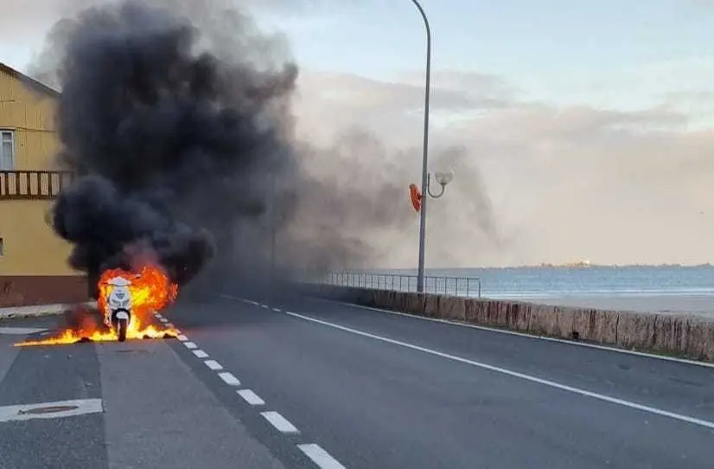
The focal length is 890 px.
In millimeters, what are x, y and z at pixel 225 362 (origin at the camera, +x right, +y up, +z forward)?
(-2000, -1935, 13445)

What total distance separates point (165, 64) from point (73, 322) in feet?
31.2

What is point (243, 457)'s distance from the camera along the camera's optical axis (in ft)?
22.3

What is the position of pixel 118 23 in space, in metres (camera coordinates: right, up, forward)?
(-7.27, 6.43, 27.05)

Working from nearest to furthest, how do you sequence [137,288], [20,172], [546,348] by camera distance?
1. [546,348]
2. [137,288]
3. [20,172]

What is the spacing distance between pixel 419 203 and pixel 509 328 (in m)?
8.56

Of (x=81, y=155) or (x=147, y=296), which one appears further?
(x=81, y=155)

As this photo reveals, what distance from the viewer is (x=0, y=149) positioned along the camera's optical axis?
111 feet

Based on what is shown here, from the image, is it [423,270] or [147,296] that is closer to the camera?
[147,296]

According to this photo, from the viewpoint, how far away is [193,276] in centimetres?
2408

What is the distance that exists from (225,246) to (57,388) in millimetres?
27075

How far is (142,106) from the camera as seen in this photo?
2725cm

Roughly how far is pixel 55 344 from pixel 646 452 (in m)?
12.8

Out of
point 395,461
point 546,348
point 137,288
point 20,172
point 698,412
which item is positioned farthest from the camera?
point 20,172

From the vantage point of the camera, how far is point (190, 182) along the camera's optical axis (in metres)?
27.1

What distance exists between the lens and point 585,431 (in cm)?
776

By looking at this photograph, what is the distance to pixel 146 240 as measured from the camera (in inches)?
844

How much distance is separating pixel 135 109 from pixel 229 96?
319 cm

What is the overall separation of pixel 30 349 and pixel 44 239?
17370 millimetres

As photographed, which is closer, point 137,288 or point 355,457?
point 355,457

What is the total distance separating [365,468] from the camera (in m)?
6.34

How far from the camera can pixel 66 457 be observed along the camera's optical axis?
694 cm

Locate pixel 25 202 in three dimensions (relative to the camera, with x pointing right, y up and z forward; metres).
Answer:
(-12.15, 1.16, 32.47)
